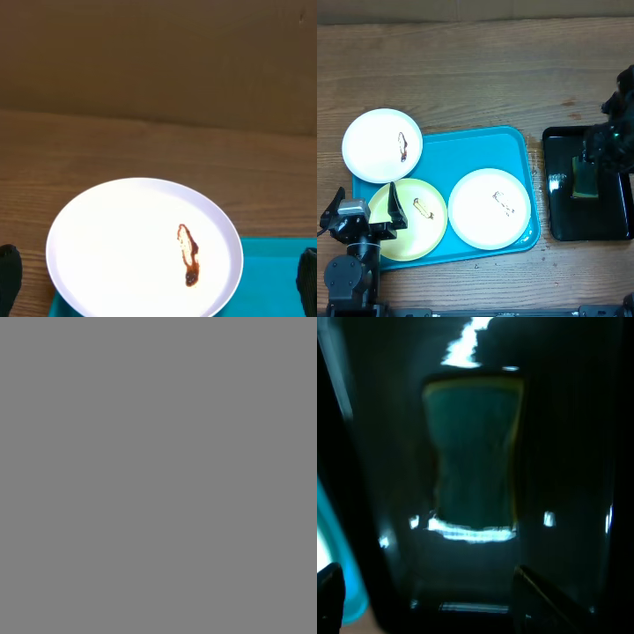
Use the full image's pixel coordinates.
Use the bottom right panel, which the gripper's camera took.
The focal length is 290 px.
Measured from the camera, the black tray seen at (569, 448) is 19.5 cm away.
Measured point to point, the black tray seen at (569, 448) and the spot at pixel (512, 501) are 5.4 cm apart.
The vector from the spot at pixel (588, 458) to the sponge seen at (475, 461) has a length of 7.3 cm.
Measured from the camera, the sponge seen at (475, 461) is 20.5 cm away.
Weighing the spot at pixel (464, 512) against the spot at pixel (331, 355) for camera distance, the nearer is the spot at pixel (331, 355).
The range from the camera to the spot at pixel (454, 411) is 19.0 cm.
